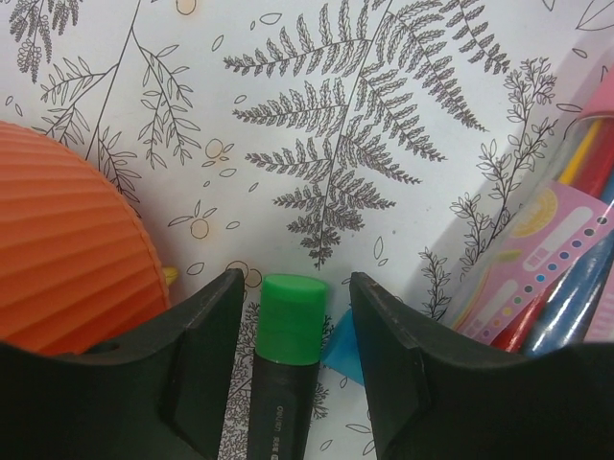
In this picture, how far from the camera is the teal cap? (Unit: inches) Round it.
6 inches

